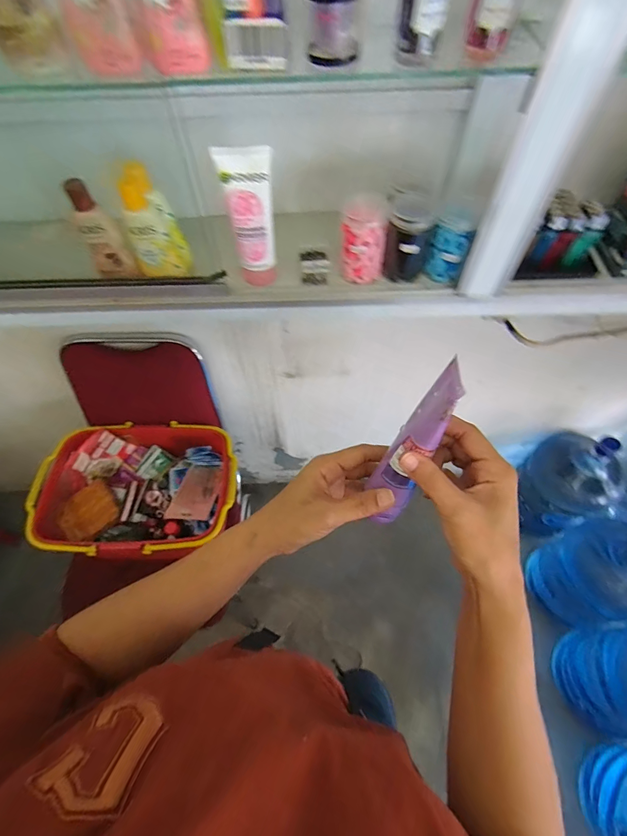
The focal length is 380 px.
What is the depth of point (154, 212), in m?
0.418
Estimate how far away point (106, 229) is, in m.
0.423
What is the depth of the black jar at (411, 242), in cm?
47.1
